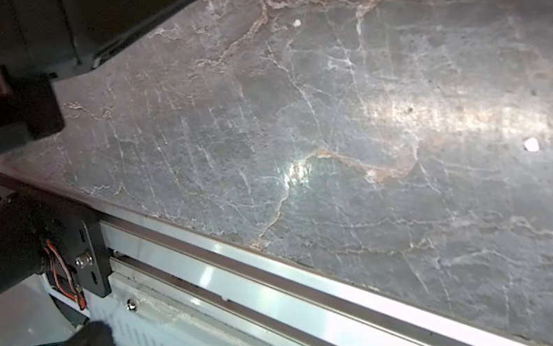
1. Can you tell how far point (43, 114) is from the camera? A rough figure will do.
In this image, the depth of point (43, 114) is roughly 0.12 meters.
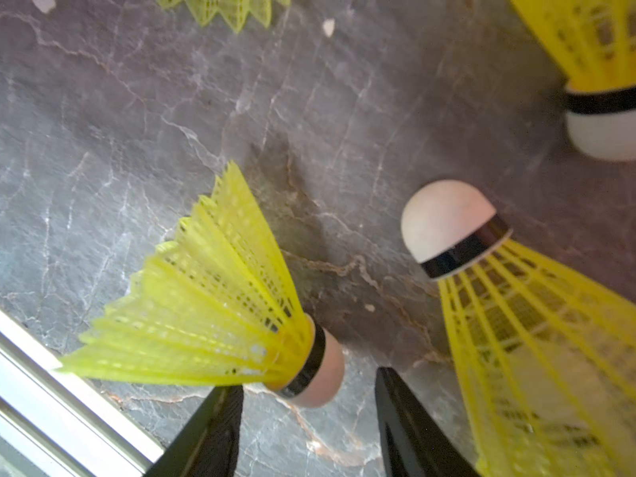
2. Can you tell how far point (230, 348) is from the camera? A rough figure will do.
In this image, the depth of point (230, 348) is roughly 0.09 meters.
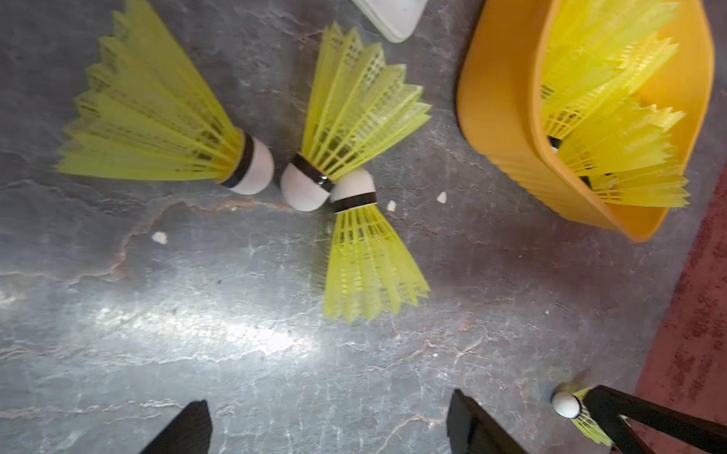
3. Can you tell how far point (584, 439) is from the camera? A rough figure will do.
In this image, the depth of point (584, 439) is roughly 0.51 meters.
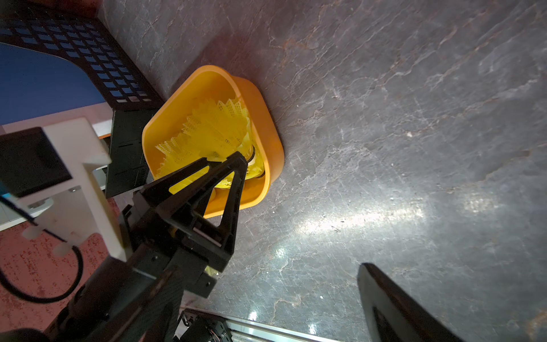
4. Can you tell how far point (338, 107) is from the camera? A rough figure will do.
In this image, the depth of point (338, 107) is roughly 0.22 meters.
